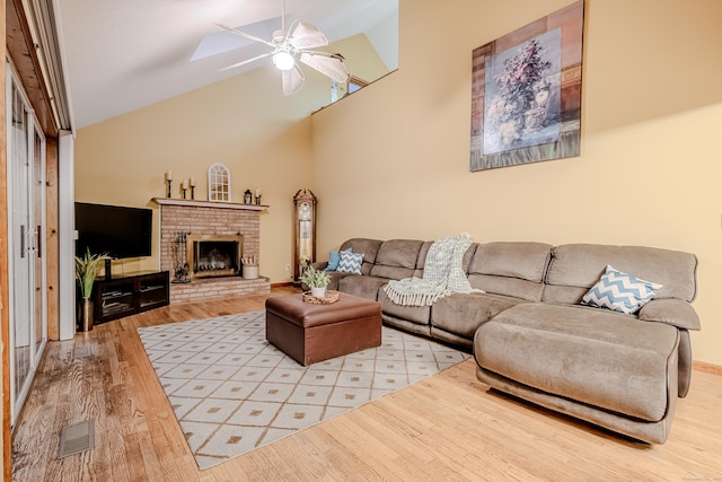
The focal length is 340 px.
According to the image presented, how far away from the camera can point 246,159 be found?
18.8 ft

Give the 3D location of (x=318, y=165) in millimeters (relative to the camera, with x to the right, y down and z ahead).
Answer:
(-809, -1445, 6449)

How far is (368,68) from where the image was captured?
23.9ft

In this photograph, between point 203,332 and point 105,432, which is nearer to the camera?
point 105,432

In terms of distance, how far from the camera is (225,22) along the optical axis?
310cm

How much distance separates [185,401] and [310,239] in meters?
4.34

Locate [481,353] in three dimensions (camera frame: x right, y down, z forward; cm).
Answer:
(74, 70, 208)

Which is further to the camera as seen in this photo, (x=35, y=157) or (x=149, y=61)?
(x=149, y=61)

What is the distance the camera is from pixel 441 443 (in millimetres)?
1646

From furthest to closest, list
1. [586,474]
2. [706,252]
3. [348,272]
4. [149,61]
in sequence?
[348,272] > [149,61] > [706,252] > [586,474]

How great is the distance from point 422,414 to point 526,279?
178cm

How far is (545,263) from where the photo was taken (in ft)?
9.96

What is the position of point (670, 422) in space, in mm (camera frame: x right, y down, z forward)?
(1446, 848, 1575)

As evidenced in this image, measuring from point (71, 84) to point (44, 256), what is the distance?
145 cm

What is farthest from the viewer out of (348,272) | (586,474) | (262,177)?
(262,177)

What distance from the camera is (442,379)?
7.74 ft

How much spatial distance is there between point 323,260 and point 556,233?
4.14 metres

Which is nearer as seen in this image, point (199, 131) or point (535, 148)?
point (535, 148)

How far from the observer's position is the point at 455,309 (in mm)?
2967

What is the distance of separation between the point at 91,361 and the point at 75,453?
1.29 meters

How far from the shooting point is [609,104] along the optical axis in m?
2.91

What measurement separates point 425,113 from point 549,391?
3.64 metres

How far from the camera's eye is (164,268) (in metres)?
4.91
